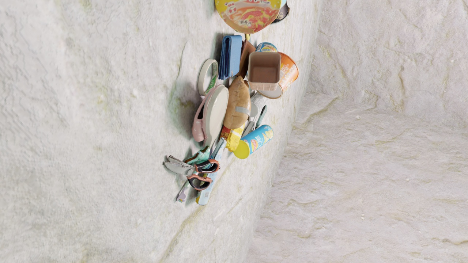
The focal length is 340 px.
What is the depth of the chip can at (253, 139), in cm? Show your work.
Edge pixels: (234, 155), (271, 127)
Real span across the line of sight ~ 17.1 cm
Span in pixels = sqrt((271 - 234)**2 + (155 - 127)**2) = 46 px
Distance = focal length * real span / span in pixels = 340 * 17.1 / 46 = 126.4 cm
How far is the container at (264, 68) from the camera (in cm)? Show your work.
Edge pixels: (264, 51), (264, 90)
Real span across the line of sight ~ 11.4 cm
Span in pixels = 90 - 51 = 39 px
Distance = focal length * real span / span in pixels = 340 * 11.4 / 39 = 99.4 cm
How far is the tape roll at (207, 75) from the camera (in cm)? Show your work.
Edge pixels: (210, 58), (204, 96)
Real span across the line of sight ~ 8.8 cm
Span in pixels = sqrt((210 - 204)**2 + (96 - 58)**2) = 38 px
Distance = focal length * real span / span in pixels = 340 * 8.8 / 38 = 78.7 cm
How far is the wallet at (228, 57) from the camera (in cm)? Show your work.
Edge pixels: (232, 35), (226, 79)
Real span across the line of sight ~ 10.9 cm
Span in pixels = sqrt((232 - 226)**2 + (79 - 35)**2) = 44 px
Distance = focal length * real span / span in pixels = 340 * 10.9 / 44 = 84.2 cm
